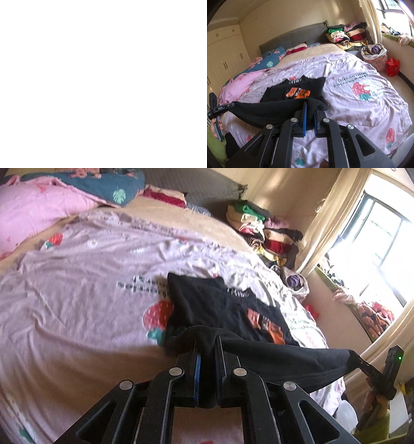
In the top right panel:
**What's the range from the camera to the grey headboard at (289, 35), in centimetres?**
181.0 cm

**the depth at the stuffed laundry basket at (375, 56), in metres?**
0.914 m

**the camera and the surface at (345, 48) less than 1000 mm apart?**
nope

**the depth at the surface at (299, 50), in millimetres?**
1681 mm

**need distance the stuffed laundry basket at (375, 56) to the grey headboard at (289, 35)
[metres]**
2.061 m

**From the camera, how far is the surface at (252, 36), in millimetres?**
1836 mm

